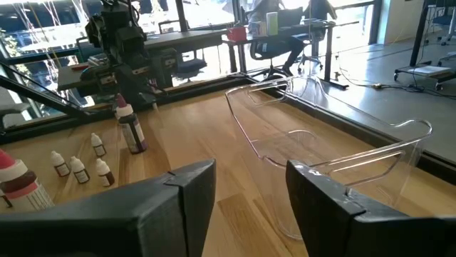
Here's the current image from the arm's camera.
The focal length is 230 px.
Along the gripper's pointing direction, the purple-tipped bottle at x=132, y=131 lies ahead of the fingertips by 311 mm.
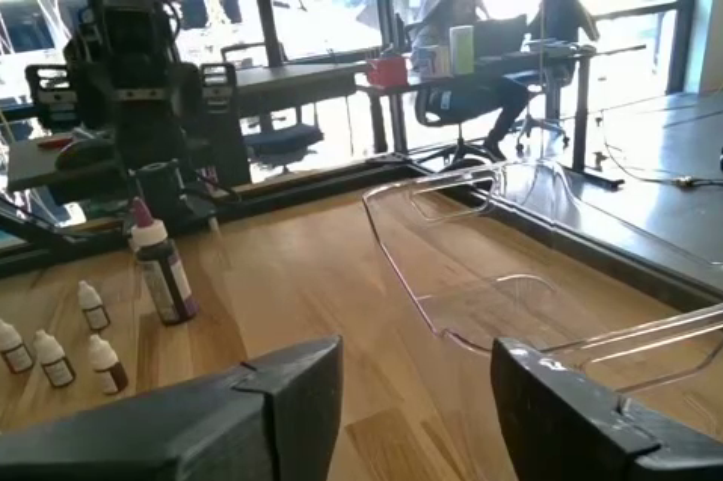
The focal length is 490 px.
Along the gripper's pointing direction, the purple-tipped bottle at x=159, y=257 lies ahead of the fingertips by 311 mm.
